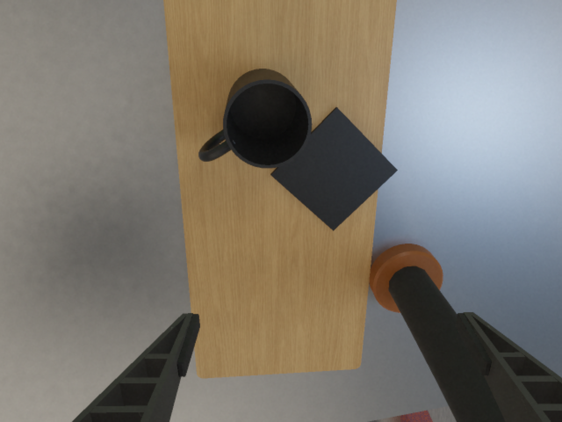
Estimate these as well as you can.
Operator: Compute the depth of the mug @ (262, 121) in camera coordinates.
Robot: 0.459 metres
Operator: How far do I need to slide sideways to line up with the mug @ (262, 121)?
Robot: 0.041 metres to the left
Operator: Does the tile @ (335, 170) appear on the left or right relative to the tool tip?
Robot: right
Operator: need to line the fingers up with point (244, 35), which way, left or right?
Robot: left
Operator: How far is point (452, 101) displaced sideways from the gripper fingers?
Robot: 0.168 metres to the right
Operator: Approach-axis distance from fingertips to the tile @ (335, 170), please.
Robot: 0.367 metres
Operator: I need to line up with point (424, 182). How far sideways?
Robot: 0.147 metres to the right
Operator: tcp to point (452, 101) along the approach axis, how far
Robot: 0.388 metres
